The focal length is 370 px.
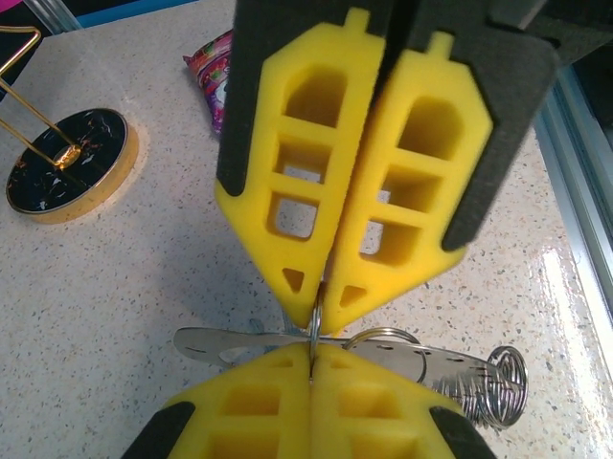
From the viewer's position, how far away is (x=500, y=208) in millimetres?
278

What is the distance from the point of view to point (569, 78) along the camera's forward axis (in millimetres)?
322

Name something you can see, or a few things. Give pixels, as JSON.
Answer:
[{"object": "wire coil", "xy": [490, 386]}, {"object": "small split ring", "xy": [383, 334]}, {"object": "flat silver tag", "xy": [231, 344]}, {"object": "keyring", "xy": [314, 325]}]

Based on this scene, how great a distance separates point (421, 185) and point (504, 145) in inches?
0.63

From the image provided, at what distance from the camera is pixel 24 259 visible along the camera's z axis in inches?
15.03

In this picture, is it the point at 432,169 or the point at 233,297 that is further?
the point at 233,297

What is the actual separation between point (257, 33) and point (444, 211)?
0.152ft

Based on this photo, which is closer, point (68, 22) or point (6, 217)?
point (6, 217)

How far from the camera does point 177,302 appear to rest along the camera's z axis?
310 millimetres

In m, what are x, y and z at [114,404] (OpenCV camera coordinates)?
(-0.145, 0.133, 0.279)

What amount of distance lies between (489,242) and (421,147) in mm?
221

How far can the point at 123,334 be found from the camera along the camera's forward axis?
0.309 meters

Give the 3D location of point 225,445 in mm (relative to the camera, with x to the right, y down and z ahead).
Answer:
(-13, 36, 61)

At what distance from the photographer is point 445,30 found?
60 millimetres

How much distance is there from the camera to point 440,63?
0.062m

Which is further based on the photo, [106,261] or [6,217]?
[6,217]

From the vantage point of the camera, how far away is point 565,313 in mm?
233

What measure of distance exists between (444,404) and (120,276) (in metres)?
0.337
